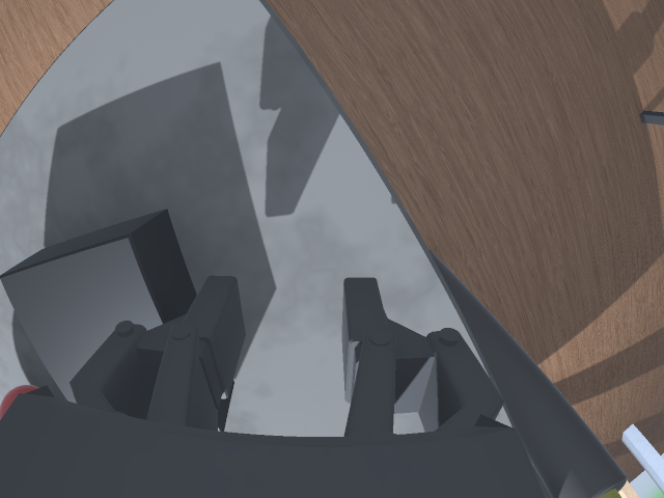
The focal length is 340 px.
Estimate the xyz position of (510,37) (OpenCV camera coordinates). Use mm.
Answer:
(492, -580, 723)

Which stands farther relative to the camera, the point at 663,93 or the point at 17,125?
the point at 663,93

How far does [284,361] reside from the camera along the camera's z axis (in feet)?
0.432

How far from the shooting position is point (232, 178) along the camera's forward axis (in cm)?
10.6

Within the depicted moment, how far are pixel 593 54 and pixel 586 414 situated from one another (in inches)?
68.02

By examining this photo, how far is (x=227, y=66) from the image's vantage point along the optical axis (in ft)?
0.306

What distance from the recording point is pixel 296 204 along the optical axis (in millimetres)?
111

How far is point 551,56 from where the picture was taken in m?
0.742

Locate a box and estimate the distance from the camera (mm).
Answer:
(101, 293), 84 mm

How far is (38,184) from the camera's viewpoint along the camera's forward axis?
0.321 feet

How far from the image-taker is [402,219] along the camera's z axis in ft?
0.378

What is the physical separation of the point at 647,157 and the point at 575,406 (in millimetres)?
1216

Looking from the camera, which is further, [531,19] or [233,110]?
[531,19]

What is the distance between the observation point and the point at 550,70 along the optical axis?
757mm

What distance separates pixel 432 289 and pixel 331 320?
4.0cm

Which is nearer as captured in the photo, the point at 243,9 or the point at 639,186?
the point at 243,9

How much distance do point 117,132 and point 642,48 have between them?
1.537 m

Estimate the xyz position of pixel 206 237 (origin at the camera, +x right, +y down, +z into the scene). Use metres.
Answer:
(-0.043, -0.004, 0.112)
